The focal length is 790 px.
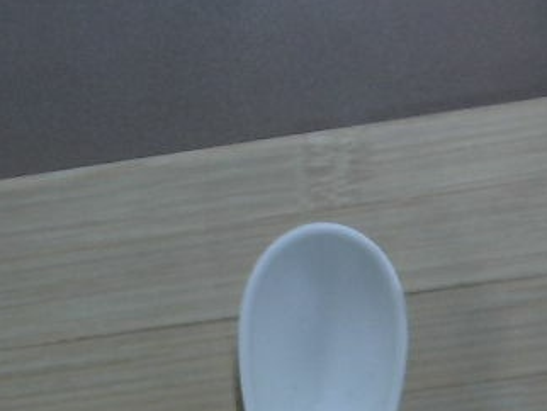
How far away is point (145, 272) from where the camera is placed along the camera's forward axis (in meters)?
0.187

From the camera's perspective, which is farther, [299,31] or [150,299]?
[299,31]

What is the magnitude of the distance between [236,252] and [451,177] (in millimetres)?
54

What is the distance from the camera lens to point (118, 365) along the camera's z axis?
0.184 metres

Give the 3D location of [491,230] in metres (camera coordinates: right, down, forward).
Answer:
(0.051, 0.006, 0.188)

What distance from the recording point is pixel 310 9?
0.210 m

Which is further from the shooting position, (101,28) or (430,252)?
(101,28)

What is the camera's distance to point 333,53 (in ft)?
0.685

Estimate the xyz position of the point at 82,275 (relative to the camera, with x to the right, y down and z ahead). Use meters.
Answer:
(-0.046, 0.017, 0.186)

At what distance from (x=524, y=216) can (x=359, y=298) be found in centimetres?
4.6

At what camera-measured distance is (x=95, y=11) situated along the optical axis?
0.686 feet

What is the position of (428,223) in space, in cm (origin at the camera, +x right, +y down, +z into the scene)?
(3.7, 0.4, 18.9)

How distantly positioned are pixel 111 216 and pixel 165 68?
0.044 meters

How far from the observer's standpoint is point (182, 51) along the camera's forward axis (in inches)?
8.19

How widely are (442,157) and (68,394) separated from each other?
0.347ft

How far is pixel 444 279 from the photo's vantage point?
18.7 centimetres

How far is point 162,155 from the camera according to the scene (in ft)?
0.628

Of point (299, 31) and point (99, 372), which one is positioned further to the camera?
point (299, 31)

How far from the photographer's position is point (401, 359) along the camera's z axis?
0.175 meters

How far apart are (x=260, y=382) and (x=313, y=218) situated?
4.2 centimetres

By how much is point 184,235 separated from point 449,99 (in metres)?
0.078
